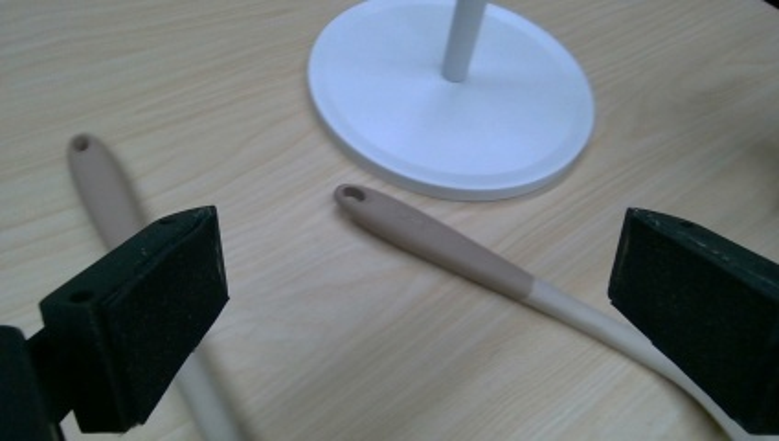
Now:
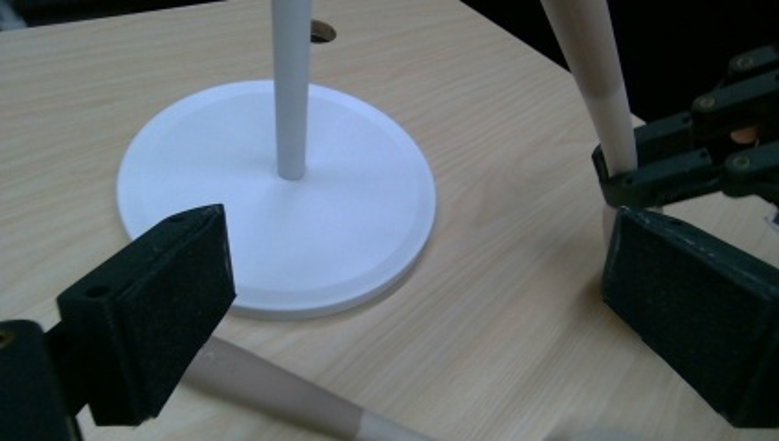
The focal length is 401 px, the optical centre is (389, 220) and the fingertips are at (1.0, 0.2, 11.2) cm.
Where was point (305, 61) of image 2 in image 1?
out of view
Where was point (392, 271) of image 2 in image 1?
[552, 167]
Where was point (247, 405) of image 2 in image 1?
[431, 260]
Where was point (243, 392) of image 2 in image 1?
[430, 247]
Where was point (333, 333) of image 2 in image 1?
[498, 216]
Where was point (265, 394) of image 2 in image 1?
[449, 250]
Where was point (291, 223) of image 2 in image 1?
[456, 118]
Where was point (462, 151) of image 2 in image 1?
[616, 68]
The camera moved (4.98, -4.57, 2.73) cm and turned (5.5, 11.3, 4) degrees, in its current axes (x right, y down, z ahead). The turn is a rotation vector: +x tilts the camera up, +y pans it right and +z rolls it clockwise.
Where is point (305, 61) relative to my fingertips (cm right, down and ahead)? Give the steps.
Same point in image 1: out of view, so can't triangulate
Depth by eye ≈ 21.0 cm
Right of the camera = (x − centre x) × depth ÷ focal length = (305 − 389) × 21.0 ÷ 401 = -4.4 cm
Down from the camera = (y − centre y) × depth ÷ focal length = (61 − 220) × 21.0 ÷ 401 = -8.3 cm
Offset = (right, down, depth) − fingertips = (-4.4, -8.3, 21.0) − (1.0, 0.2, 11.2) = (-5.4, -8.5, 9.8) cm
Between the fingers? no
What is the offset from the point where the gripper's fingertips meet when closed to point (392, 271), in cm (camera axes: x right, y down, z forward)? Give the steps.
Same point in image 1: (552, 167)
Lens distortion: small
With the camera's turn undone = (552, 167) rotated by (-5.5, -11.3, -4) degrees = (462, 200)
Shift in y = 200 − 271 = -71 px
Pixels from centre = 200 − 220 = -20 px
Depth = (focal length × move down − pixels from centre × move ahead) ÷ shift = (401 × (-4.57) − (-20) × 2.73) ÷ (-71) = (-1832.57 − (-54.6)) ÷ (-71) = -1777.97 ÷ (-71) = 25.0 cm
Right of the camera = (x − centre x) × depth ÷ focal length = (392 − 389) × 25.0 ÷ 401 = 0.2 cm
Down from the camera = (y − centre y) × depth ÷ focal length = (271 − 220) × 25.0 ÷ 401 = 3.2 cm
Offset = (right, down, depth) − fingertips = (0.2, 3.2, 25.0) − (1.0, 0.2, 11.2) = (-0.8, 3.0, 13.8) cm
Between the fingers? no
